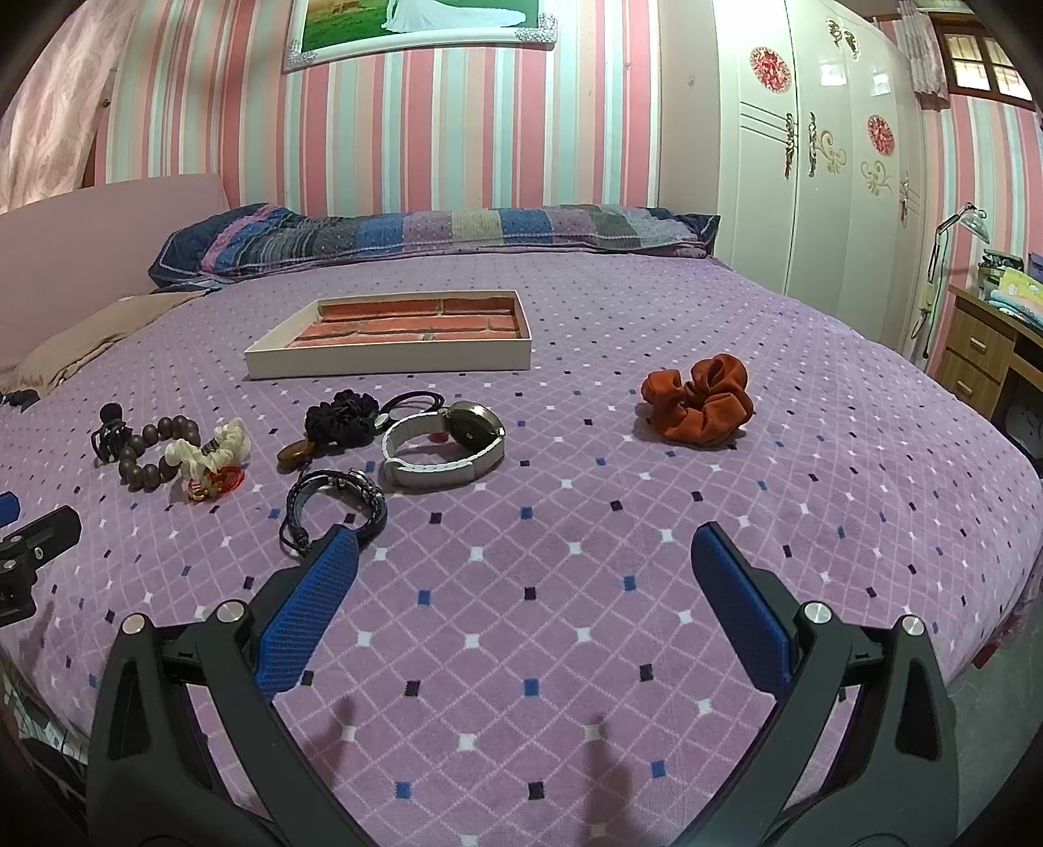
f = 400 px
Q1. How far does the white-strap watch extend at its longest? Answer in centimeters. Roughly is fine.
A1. 8

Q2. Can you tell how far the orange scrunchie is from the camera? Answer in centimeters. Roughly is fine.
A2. 28

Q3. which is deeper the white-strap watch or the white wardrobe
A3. white wardrobe

